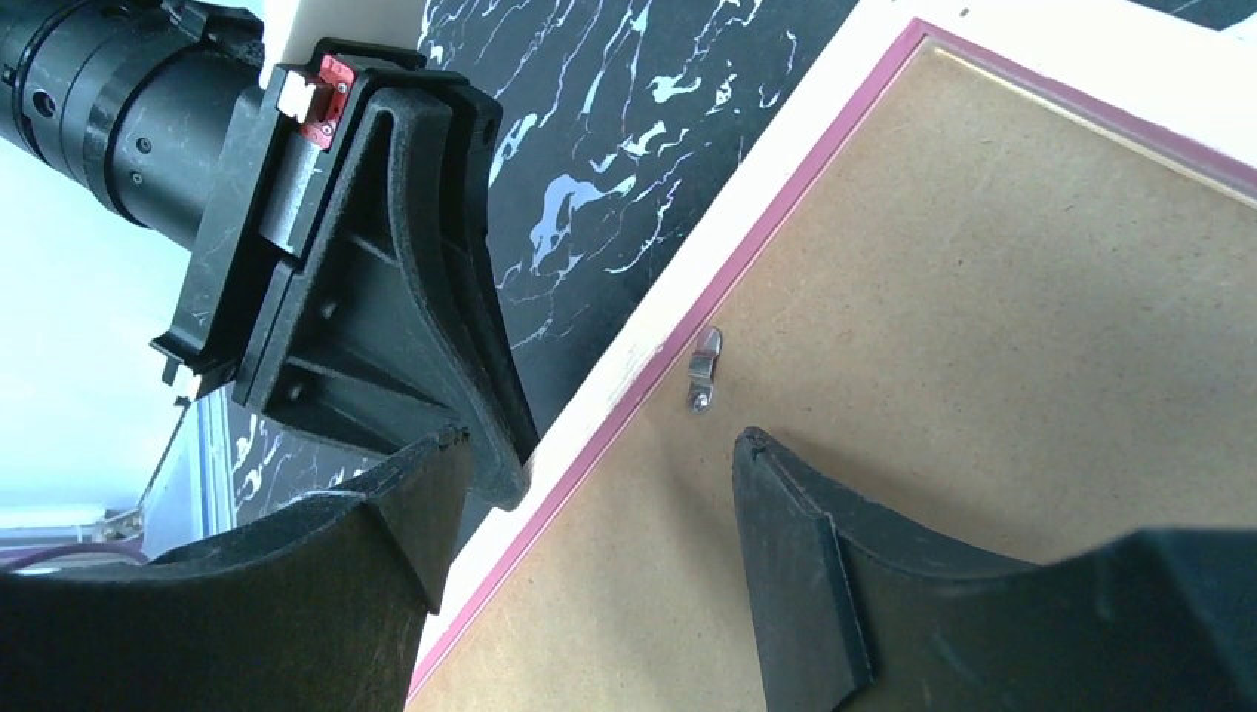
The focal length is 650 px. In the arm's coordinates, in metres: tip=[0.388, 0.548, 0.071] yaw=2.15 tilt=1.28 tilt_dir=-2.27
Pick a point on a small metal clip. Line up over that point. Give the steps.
Small metal clip: pixel (704, 356)
Spot straight below the gripper: (689, 453)
Gap right in the image ≈ 0.009 m
Gap up in the image ≈ 0.024 m
Image right, in the arm's axes = (cos(yaw), sin(yaw)) = (cos(2.15), sin(2.15)) = (-0.547, 0.837)
Image up, in the arm's axes = (-sin(yaw), cos(yaw)) = (-0.837, -0.547)
Move = gap right × image right + gap up × image up = 0.009 × (-0.547, 0.837) + 0.024 × (-0.837, -0.547) = (-0.025, -0.006) m
Goal = tip + move = (0.388, 0.548) + (-0.025, -0.006) = (0.363, 0.542) m
Length of the move = √((-0.025)² + (-0.006)²) = 0.026 m
Lined up before the move (within 0.02 m)? 0.026 ≥ 0.02, so no
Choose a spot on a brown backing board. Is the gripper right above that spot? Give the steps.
Brown backing board: pixel (983, 318)
Spot straight below the gripper: (689, 453)
Gap right in the image ≈ 0.076 m
Gap up in the image ≈ 0.020 m
Image right, in the arm's axes = (cos(yaw), sin(yaw)) = (cos(2.15), sin(2.15)) = (-0.547, 0.837)
Image up, in the arm's axes = (-sin(yaw), cos(yaw)) = (-0.837, -0.547)
Move = gap right × image right + gap up × image up = 0.076 × (-0.547, 0.837) + 0.020 × (-0.837, -0.547) = (-0.058, 0.053) m
Goal = tip + move = (0.388, 0.548) + (-0.058, 0.053) = (0.330, 0.601) m
Length of the move = √((-0.058)² + 0.053²) = 0.079 m
Lined up (within 0.02 m)? 0.079 ≥ 0.02, so no
